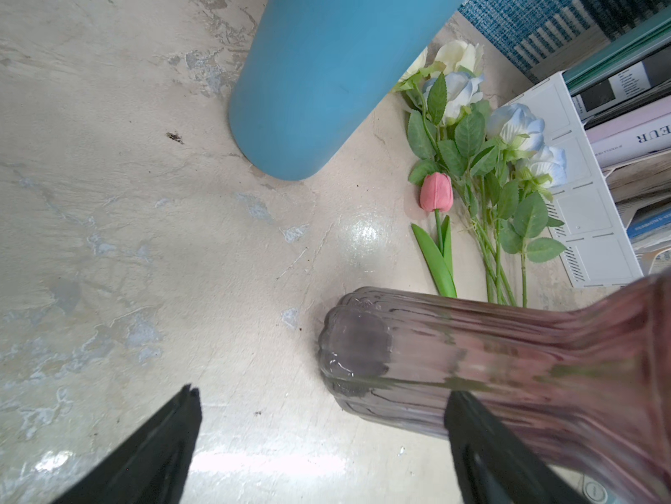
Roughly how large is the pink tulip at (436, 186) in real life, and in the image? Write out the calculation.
True size ≈ 4.0 cm
Edge pixels: (436, 172), (436, 208)
Apparent size = 208 - 172 = 36 px
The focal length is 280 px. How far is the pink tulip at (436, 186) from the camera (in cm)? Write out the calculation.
Distance from the camera = focal length × true size / apparent size = 280 × 4.0 / 36 = 31.1 cm
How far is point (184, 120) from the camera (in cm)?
22.9
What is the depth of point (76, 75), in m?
0.199
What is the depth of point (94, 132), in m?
0.198
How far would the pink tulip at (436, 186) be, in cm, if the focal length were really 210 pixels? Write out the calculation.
Distance from the camera = focal length × true size / apparent size = 210 × 4.0 / 36 = 23.3 cm
